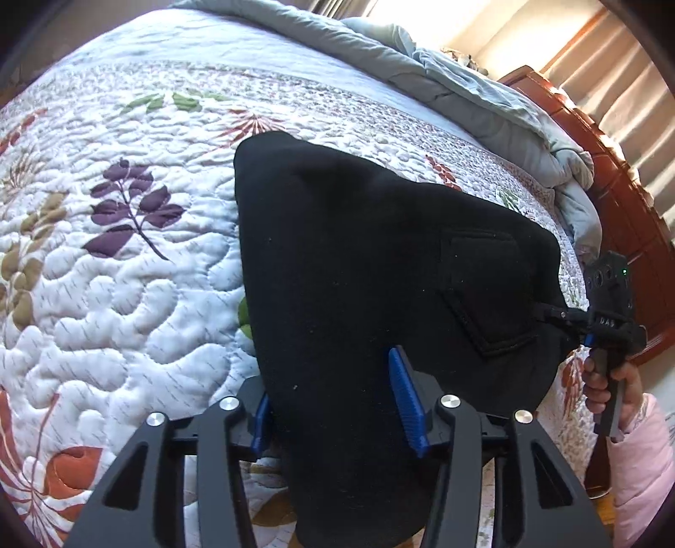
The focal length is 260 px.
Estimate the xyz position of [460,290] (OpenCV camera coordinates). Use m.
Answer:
(0.072, 0.002, 0.140)

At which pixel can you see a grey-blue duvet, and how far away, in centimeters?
[484,97], 52.6 centimeters

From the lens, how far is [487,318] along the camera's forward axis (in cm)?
14.1

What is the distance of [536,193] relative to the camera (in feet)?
1.991

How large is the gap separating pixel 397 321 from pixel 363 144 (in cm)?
23.1

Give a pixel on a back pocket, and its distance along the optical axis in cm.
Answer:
[484, 290], 14.6 cm

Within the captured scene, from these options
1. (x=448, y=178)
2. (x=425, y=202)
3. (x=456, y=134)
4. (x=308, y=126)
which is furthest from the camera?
(x=456, y=134)

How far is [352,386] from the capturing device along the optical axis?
100 millimetres

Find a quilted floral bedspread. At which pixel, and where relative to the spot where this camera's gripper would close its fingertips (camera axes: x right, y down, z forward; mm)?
(126, 274), offset (-103, -41, -35)

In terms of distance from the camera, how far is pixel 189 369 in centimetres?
9.4

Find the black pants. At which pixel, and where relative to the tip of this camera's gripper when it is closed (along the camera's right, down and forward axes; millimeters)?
(371, 274), offset (17, -41, -4)

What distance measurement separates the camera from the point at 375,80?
21.88 inches

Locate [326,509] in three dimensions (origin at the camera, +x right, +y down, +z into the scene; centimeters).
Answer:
(-0.4, 8.9, 7.5)

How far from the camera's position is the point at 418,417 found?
0.235 feet

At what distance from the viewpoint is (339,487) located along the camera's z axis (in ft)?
0.260

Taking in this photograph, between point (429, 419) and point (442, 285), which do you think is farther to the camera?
point (442, 285)

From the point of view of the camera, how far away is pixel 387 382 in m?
0.109

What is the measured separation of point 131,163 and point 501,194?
0.586m

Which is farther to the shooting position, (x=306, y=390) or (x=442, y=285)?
(x=442, y=285)

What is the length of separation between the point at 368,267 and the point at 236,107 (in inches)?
9.27

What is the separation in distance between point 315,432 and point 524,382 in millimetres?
144

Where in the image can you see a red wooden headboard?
(611, 177)
